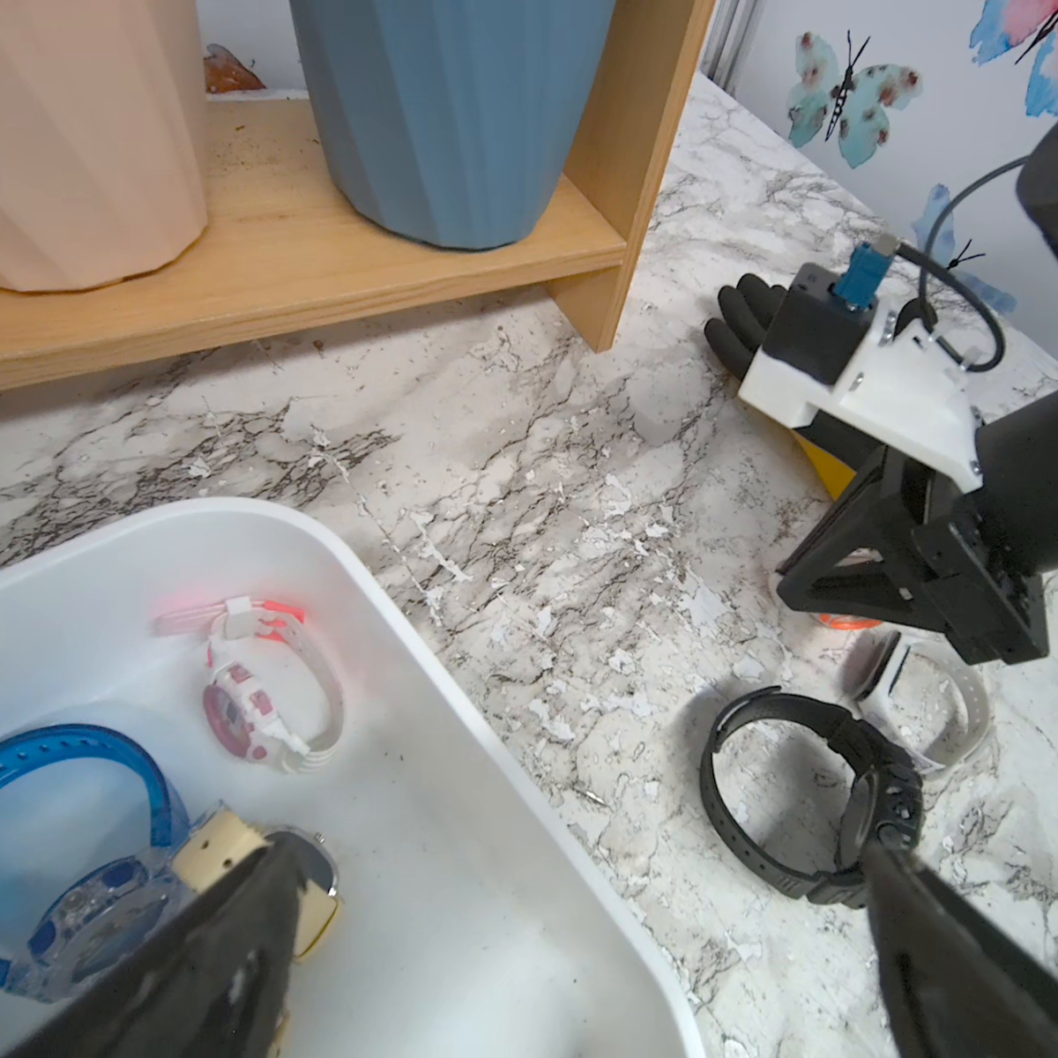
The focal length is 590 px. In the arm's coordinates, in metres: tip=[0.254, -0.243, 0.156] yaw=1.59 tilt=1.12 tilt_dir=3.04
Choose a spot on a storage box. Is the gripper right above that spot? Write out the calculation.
Storage box: at (26, 590)
Spot straight below the gripper: (481, 949)
Error right in the image ≈ -0.149 m
Error up in the image ≈ 0.077 m
Image right, in the arm's axes = (cos(yaw), sin(yaw)) = (cos(1.59), sin(1.59)) = (-0.019, 1.000)
Image up, in the arm's axes = (-sin(yaw), cos(yaw)) = (-1.000, -0.019)
Move = error right · image right + error up · image up = -0.149 · (-0.019, 1.000) + 0.077 · (-1.000, -0.019) = (-0.074, -0.150) m
Target = tip + move = (0.254, -0.243) + (-0.074, -0.150) = (0.180, -0.393) m
Length of the move = √((-0.074)² + (-0.150)²) = 0.167 m
Lined up (within 0.02 m)? 0.167 ≥ 0.02, so no
